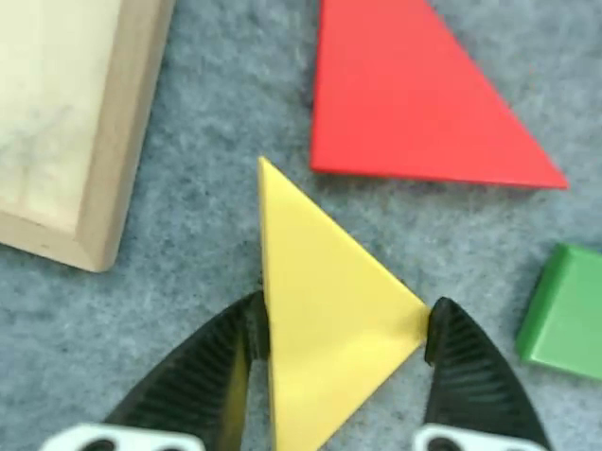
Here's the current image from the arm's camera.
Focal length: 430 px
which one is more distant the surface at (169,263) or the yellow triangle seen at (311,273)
the surface at (169,263)
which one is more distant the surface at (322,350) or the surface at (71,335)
the surface at (71,335)
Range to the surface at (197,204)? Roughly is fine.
13 cm
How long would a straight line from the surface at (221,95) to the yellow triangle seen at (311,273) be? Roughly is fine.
6 cm
